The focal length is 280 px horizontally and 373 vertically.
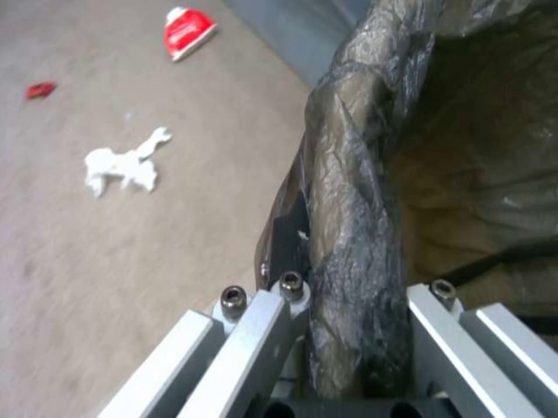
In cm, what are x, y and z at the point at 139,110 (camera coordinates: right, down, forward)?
(-38.1, -20.9, 77.9)

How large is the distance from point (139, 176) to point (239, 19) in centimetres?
57.1

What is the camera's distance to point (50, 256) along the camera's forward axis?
574mm

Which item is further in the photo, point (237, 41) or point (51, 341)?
point (237, 41)

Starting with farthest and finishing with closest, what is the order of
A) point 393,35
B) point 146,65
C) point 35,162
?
point 146,65 → point 35,162 → point 393,35

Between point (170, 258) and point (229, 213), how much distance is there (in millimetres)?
139

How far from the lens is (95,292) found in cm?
53.9

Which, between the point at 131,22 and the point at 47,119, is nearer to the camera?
the point at 47,119

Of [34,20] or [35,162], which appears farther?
[34,20]

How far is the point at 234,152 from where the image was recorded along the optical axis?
0.693 m

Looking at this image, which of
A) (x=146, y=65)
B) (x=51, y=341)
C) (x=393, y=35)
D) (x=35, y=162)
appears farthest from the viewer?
(x=146, y=65)

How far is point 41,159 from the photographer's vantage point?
0.696m

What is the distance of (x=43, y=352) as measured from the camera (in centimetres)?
48.8

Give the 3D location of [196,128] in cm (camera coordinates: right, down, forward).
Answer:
(-21.1, -16.4, 74.0)

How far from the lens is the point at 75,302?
1.738 feet

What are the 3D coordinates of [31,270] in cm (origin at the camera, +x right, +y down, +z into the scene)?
(-49.3, 8.9, 56.0)

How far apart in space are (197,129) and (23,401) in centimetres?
52.4

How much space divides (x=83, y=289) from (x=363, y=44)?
0.606m

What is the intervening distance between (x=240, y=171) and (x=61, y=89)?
23.85 inches

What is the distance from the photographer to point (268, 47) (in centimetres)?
89.7

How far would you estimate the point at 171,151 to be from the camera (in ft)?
2.303

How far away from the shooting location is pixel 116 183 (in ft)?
2.169

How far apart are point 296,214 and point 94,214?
63.0 cm
